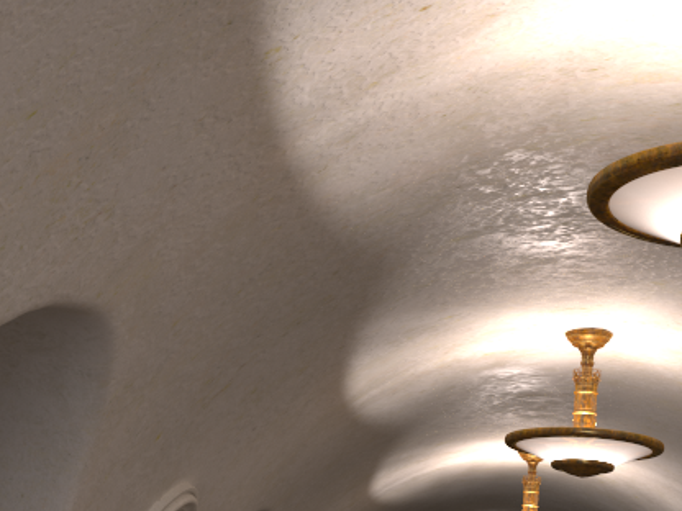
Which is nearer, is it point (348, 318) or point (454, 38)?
point (454, 38)

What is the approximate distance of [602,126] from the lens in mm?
6220

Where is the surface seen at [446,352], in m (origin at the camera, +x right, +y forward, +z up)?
(0.70, 9.74, -0.65)

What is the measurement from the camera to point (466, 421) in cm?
1245

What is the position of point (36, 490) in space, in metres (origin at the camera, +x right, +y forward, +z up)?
(-1.33, 6.24, -1.03)

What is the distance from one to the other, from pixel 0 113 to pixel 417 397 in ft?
24.2

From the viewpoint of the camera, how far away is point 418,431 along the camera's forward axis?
40.2 feet

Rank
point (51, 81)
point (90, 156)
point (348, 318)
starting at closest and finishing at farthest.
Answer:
point (51, 81) < point (90, 156) < point (348, 318)

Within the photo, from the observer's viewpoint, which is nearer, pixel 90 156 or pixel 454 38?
pixel 90 156

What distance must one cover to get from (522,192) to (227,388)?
1826mm

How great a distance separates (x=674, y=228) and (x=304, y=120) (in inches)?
52.3

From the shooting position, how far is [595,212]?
4.98 meters

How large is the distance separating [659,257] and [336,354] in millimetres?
1894

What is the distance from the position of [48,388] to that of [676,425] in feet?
23.0

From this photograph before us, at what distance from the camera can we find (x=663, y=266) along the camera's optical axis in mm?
8108

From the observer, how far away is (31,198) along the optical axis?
13.8ft

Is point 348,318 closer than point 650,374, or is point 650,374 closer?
point 348,318

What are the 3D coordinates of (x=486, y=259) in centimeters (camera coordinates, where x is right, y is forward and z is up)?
(77, 783, -3)

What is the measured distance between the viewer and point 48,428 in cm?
607

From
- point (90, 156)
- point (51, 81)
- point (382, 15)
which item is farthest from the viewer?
point (382, 15)

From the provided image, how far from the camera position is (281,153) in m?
5.34

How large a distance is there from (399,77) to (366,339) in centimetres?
348

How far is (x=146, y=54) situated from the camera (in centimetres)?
410
